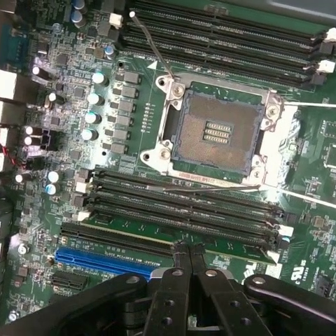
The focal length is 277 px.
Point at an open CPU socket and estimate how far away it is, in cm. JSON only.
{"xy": [219, 132], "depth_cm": 20.5}
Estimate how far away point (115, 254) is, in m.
0.219
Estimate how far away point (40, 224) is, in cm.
21.8
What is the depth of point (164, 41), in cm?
19.6
